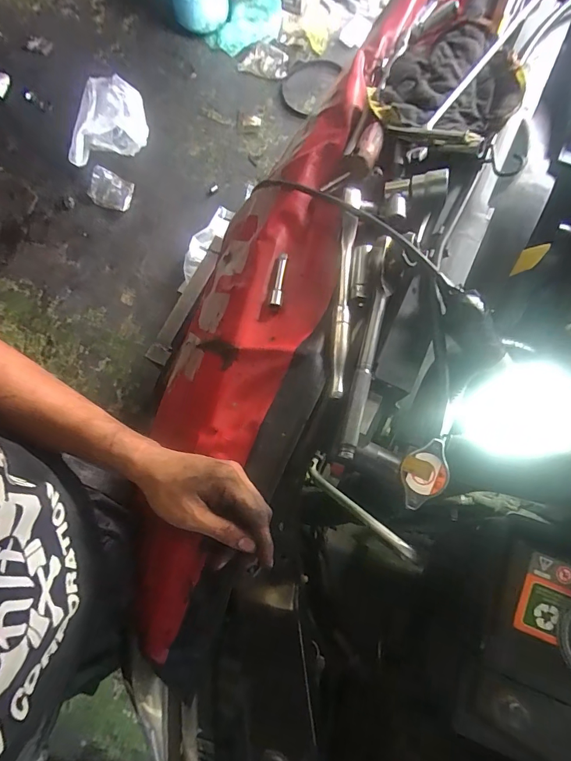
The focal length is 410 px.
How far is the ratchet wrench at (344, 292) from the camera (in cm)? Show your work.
Edges: (358, 189), (340, 398)
Actual size across the line of sight ≈ 22.5 cm
Size in pixels = √((358 − 340)² + (398 − 189)²) = 210 px
Depth = focal length × actual size ÷ size in pixels = 410 × 22.5 ÷ 210 = 43.9 cm
